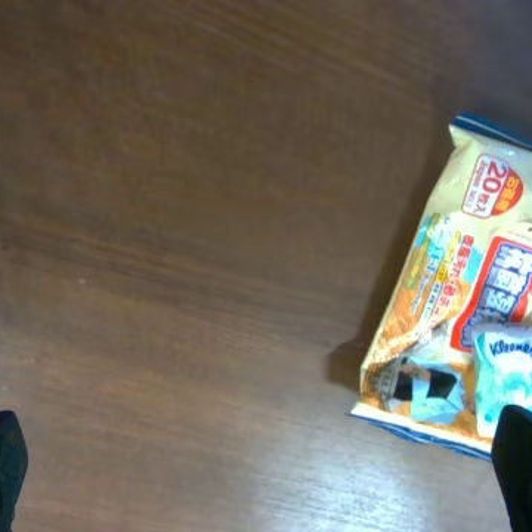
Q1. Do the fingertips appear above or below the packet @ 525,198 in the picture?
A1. The fingertips appear below the packet @ 525,198 in the picture.

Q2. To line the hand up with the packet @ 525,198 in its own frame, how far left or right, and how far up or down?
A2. It's 6.8 inches right and 1.0 inches down.

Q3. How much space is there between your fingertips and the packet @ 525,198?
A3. The packet @ 525,198 is 11.5 inches away.

